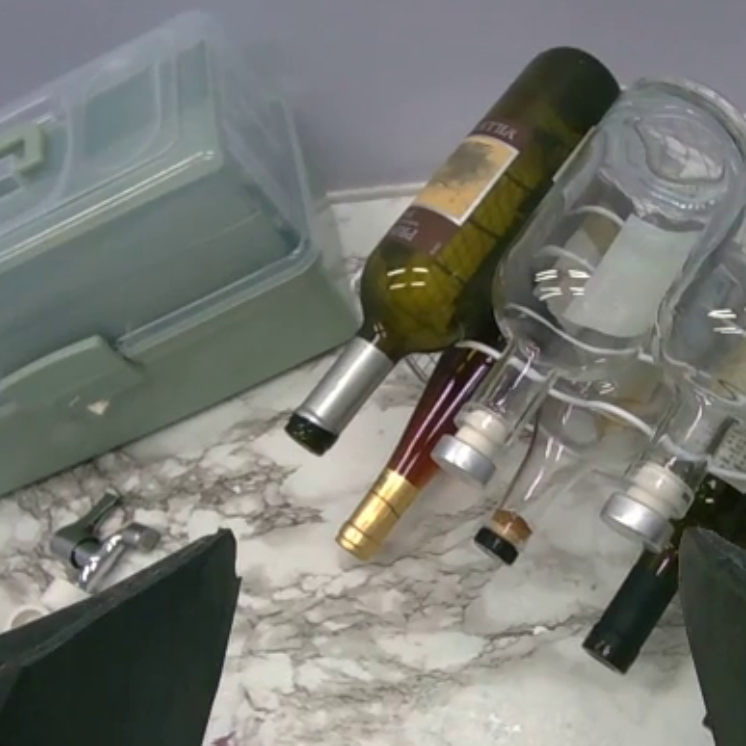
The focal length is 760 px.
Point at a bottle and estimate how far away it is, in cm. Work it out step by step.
Location: (425, 301)
Opposite edges: (301, 444), (604, 67)
Apparent span = sqrt((604 - 301)^2 + (444 - 67)^2) = 484 px
Real span: about 29.0 cm
Distance from the camera = focal length * real span / apparent span = 760 * 29.0 / 484 = 45.5 cm
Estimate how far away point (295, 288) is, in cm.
56.3
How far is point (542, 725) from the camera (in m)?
0.462
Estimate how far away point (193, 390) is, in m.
0.631
